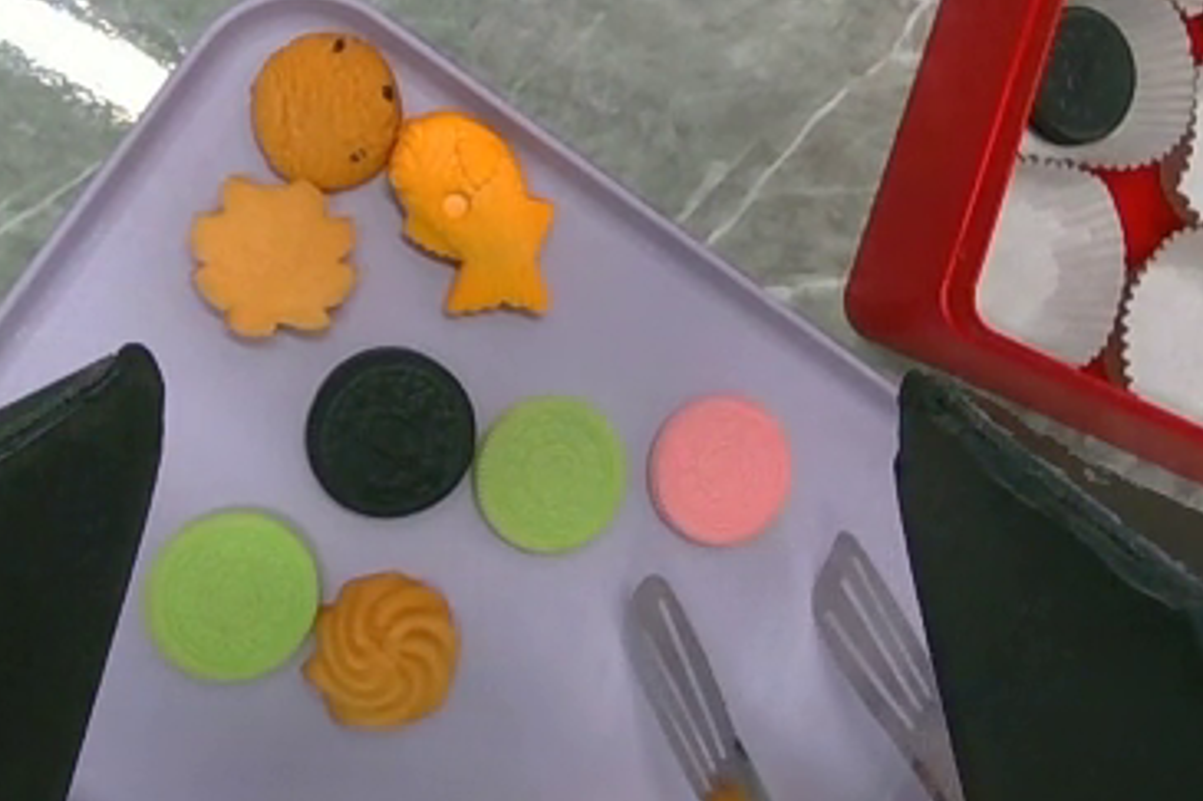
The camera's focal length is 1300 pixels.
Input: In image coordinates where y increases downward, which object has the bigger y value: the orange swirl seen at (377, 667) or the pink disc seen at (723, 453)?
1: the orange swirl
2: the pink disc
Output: 1
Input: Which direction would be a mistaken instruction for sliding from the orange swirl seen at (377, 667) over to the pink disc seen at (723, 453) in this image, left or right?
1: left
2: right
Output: 1
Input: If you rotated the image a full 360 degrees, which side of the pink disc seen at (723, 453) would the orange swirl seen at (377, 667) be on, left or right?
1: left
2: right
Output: 1
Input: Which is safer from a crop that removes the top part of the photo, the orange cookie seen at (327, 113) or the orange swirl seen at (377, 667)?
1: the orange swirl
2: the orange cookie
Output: 1
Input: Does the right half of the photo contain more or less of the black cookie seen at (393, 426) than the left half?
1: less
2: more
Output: 1
